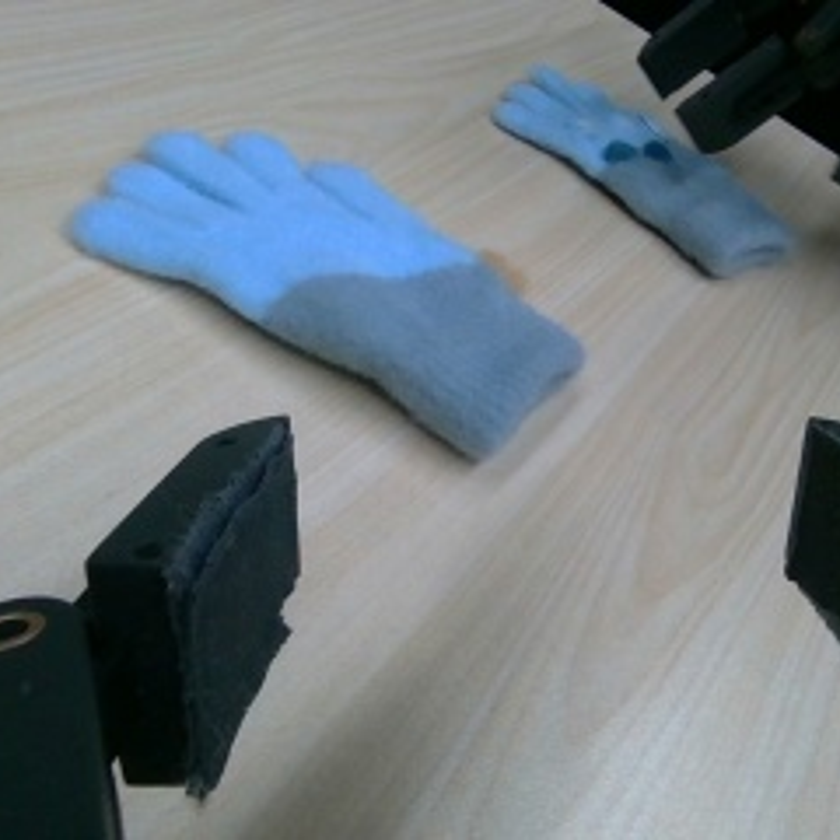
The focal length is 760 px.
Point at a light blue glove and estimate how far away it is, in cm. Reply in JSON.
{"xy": [677, 187], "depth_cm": 29.8}
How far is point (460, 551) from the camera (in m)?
0.172
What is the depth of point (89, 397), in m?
0.164
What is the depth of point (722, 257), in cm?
28.4
